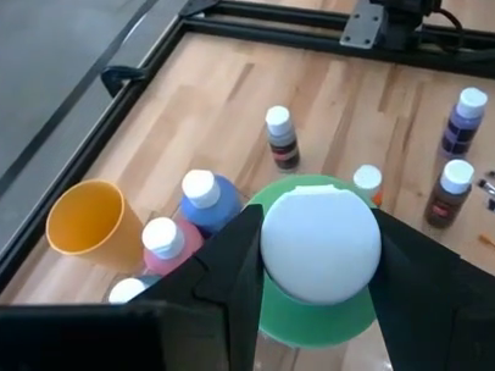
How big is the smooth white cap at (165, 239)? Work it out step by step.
Actual span ≈ 3.4 cm
Opposite edges: (148, 222), (179, 253)
Apparent span = √((179 - 148)² + (253 - 222)²) = 44 px
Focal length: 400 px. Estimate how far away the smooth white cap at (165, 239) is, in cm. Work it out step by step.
Depth = focal length × actual span / apparent span = 400 × 3.4 / 44 = 30.9 cm
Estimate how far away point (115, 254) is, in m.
0.406
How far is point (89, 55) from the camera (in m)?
2.116
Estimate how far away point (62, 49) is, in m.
2.185
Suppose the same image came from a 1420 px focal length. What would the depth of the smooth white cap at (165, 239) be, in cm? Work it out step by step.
Depth = focal length × actual span / apparent span = 1420 × 3.4 / 44 = 109.7 cm
